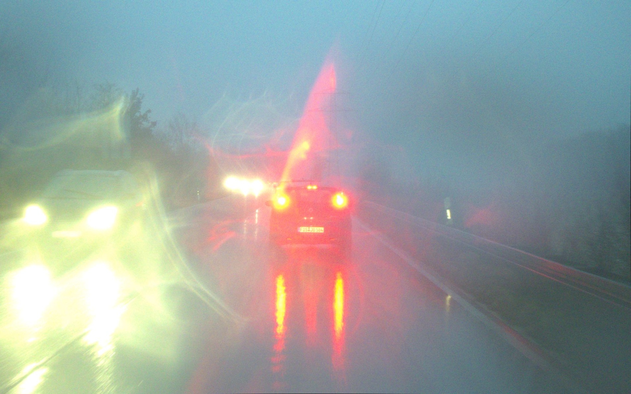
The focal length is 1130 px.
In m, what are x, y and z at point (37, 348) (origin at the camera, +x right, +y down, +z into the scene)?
(-2.47, 1.39, 10.10)

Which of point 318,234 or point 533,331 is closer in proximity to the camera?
point 533,331

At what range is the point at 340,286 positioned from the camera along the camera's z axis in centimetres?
2151

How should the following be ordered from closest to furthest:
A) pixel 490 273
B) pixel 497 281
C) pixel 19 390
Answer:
pixel 19 390 < pixel 497 281 < pixel 490 273

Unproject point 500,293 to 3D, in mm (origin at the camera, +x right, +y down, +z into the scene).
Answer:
(2434, 1296, 14640)

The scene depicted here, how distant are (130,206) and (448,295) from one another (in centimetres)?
673

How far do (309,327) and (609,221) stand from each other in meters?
10.7

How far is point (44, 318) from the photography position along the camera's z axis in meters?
11.9

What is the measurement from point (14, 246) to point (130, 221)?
2.58 m

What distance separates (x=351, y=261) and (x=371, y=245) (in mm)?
472

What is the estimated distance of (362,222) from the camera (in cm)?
2166

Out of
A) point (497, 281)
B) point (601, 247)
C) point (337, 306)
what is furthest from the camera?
point (337, 306)

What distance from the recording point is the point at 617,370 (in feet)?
29.6

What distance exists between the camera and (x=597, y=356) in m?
9.40

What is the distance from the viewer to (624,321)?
11.6 metres

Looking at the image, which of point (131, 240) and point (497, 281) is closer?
point (497, 281)

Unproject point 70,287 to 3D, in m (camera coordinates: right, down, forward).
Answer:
(-4.87, 1.87, 22.54)

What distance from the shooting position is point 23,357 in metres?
9.46

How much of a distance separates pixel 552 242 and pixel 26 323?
6.89 metres

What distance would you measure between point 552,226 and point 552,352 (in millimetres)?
4886

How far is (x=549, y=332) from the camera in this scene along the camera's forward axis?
11.2 m

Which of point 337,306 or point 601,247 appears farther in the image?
point 337,306

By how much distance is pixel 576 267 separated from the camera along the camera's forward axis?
43.5 ft
